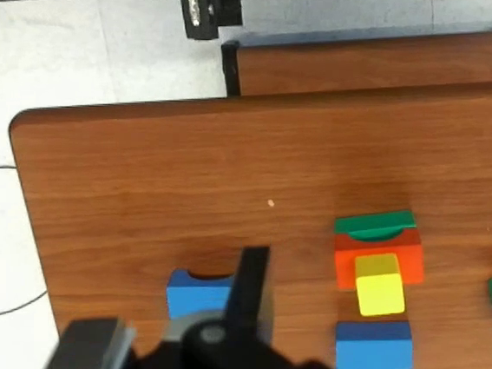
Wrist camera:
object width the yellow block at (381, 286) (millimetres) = 31
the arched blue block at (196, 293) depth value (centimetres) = 48.1
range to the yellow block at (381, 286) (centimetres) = 40.7
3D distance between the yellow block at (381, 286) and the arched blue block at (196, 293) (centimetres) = 15.5
